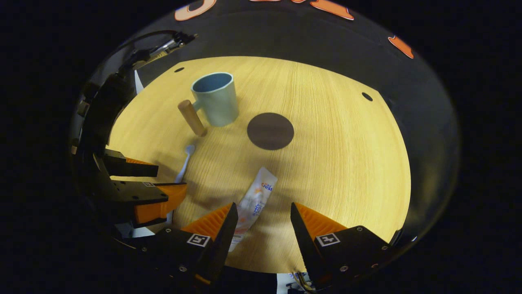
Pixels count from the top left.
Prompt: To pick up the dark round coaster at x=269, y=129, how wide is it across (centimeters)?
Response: 8.4

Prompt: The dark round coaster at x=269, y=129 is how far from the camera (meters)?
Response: 0.238

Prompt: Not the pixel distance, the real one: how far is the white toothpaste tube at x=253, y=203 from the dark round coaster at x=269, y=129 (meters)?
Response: 0.147

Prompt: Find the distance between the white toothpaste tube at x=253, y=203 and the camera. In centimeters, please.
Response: 17.6

